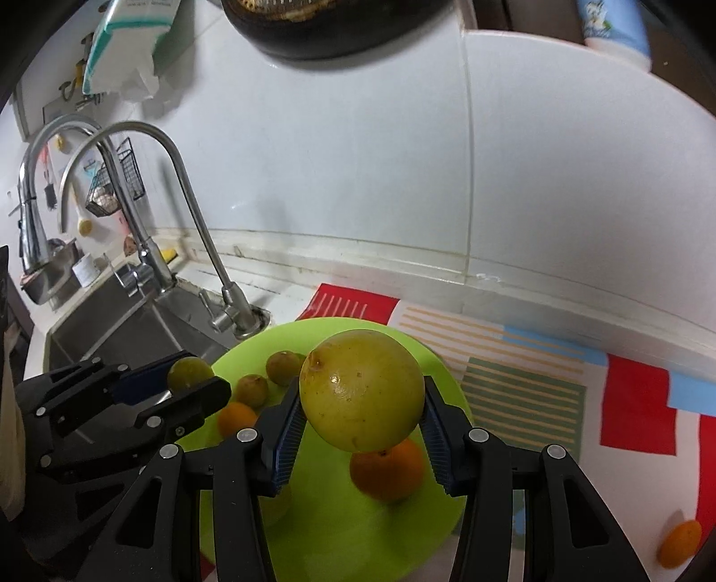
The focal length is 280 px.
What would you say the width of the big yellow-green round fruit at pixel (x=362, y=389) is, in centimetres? Roughly 4.6 centimetres.
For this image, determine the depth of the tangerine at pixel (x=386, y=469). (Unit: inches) The depth is 4.9 inches.
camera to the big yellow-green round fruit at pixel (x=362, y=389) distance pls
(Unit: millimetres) I'd say 88 millimetres.
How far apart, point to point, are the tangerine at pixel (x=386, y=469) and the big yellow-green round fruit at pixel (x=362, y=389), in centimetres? roughly 6.8 centimetres
